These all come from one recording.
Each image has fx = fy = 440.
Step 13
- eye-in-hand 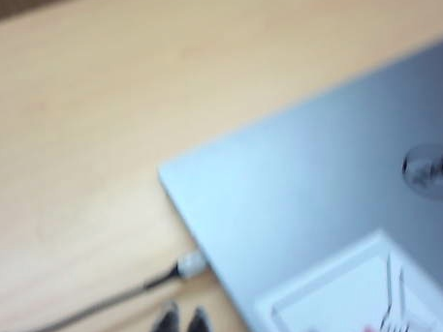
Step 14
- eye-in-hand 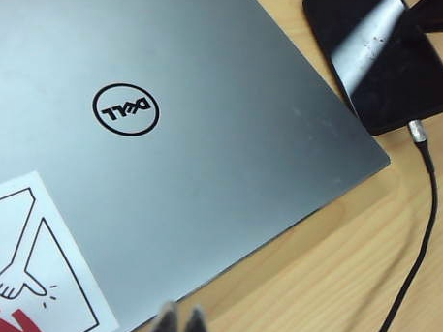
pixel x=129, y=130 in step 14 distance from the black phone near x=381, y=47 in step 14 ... 23.8 cm.
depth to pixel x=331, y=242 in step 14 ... 29.6 cm.
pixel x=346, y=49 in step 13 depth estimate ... 44.2 cm.
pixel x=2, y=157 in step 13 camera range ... 39.3 cm.
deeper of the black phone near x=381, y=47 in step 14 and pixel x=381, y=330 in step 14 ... The black phone near x=381, y=47 in step 14.
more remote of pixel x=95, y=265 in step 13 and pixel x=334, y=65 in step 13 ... Pixel x=334, y=65 in step 13.
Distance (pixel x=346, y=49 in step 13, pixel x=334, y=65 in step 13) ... 3.0 cm.
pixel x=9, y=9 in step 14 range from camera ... 27.9 cm.
